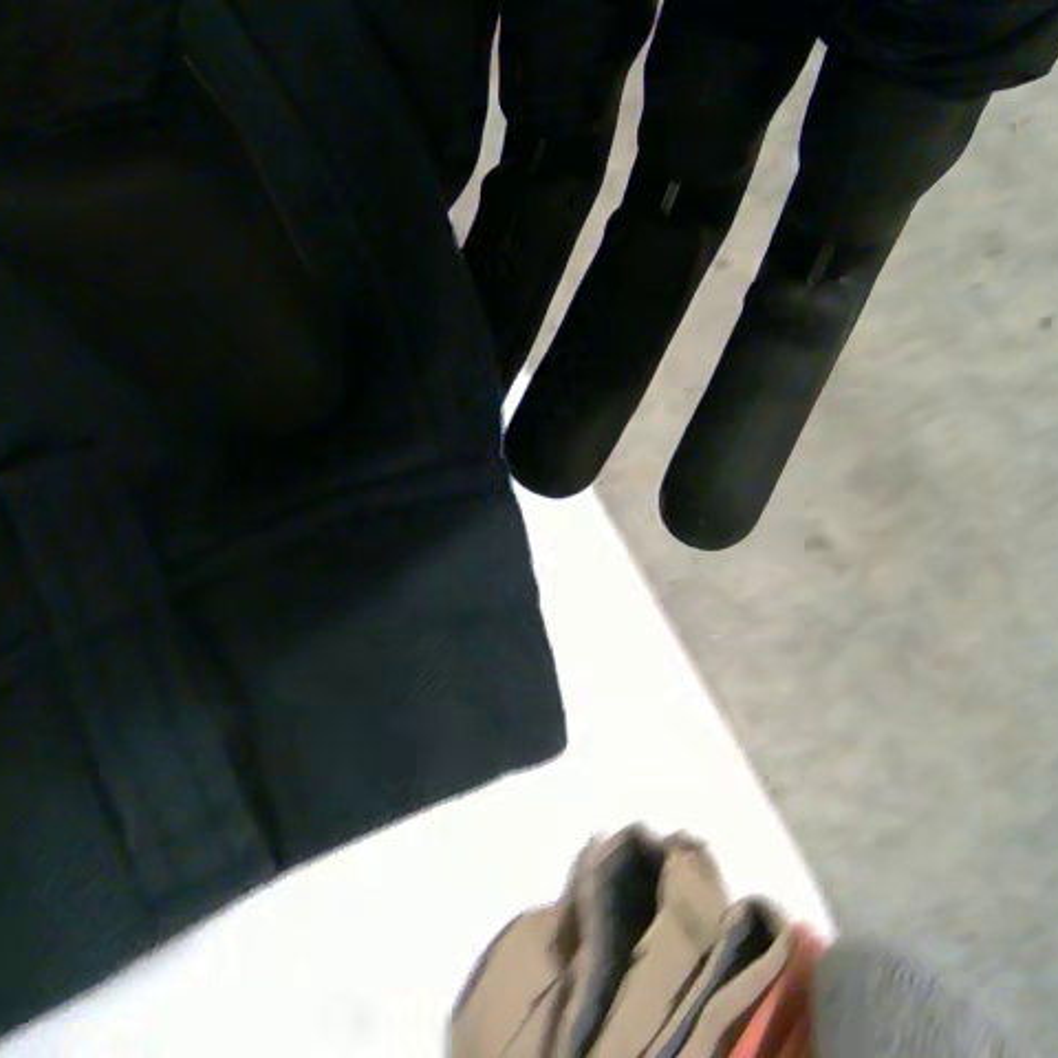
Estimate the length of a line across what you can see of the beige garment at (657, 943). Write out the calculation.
Physical size ≈ 9.7 cm
Endpoints: (492, 943), (790, 943)
Size in the image = 790 - 492 = 298 px
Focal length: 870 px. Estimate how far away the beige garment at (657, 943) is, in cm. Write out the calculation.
Depth = focal length × physical size / size in the image = 870 × 9.7 / 298 = 28.3 cm
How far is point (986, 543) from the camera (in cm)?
48.2
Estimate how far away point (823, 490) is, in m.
0.516
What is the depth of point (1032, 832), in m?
0.498
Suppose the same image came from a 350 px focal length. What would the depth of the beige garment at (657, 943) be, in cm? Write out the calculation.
Depth = focal length × physical size / size in the image = 350 × 9.7 / 298 = 11.4 cm
